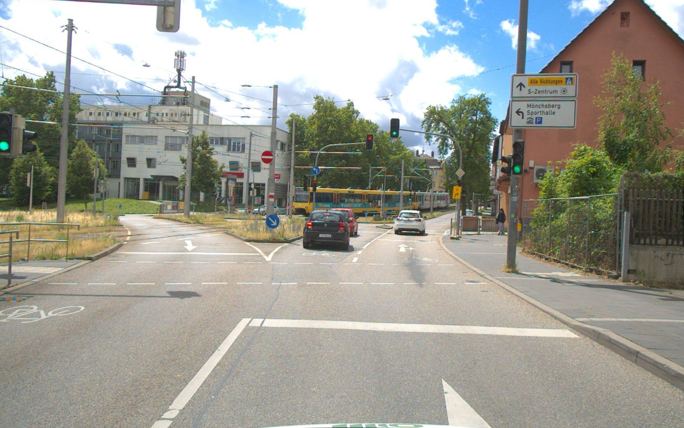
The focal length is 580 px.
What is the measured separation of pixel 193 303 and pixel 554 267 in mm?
10611

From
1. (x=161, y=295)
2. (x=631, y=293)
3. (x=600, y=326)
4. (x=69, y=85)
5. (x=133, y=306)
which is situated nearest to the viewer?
(x=600, y=326)

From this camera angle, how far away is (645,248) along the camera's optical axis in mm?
13114

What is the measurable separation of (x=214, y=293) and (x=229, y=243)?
12.1 m

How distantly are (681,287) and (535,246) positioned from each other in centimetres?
852

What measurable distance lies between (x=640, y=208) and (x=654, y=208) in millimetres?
384

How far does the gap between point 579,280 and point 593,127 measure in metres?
15.5

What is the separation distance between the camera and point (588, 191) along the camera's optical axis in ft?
57.8

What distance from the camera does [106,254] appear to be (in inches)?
644

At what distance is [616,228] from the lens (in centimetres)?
1384

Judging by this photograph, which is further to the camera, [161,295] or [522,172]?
[522,172]

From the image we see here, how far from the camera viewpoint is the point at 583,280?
1311cm

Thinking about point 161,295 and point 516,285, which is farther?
point 516,285

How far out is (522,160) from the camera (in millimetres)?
27114

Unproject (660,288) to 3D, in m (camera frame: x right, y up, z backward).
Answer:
(6.52, -1.56, -12.00)

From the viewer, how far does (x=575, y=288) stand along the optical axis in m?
11.7

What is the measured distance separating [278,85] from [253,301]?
18660mm

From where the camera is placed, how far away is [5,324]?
7334 mm

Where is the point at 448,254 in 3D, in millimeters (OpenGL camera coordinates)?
(3644, -1508, -20810)

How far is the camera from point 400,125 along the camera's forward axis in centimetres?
3272

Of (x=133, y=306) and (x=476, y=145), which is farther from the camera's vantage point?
(x=476, y=145)

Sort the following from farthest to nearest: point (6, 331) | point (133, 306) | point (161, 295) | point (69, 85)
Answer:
point (69, 85)
point (161, 295)
point (133, 306)
point (6, 331)

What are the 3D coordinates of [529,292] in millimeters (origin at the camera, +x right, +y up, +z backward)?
(3499, -1499, -11069)
